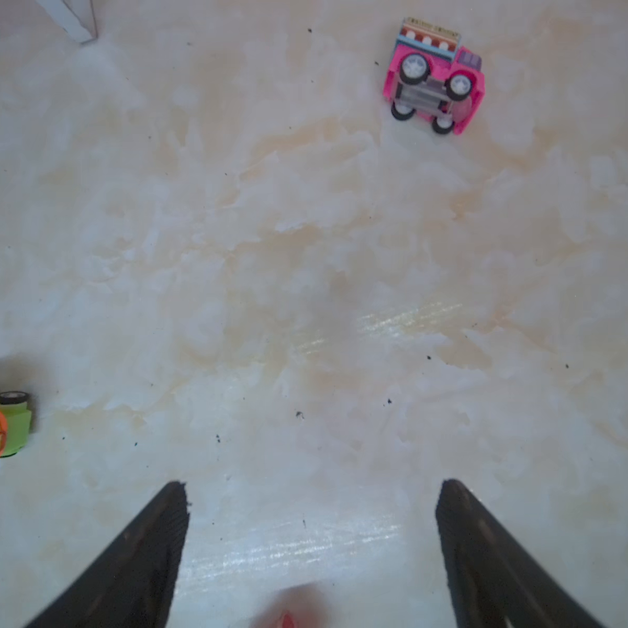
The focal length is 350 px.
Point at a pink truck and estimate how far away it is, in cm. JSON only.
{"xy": [434, 86], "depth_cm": 16.7}
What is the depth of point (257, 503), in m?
0.18
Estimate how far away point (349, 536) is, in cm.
17.8
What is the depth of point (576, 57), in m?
0.19
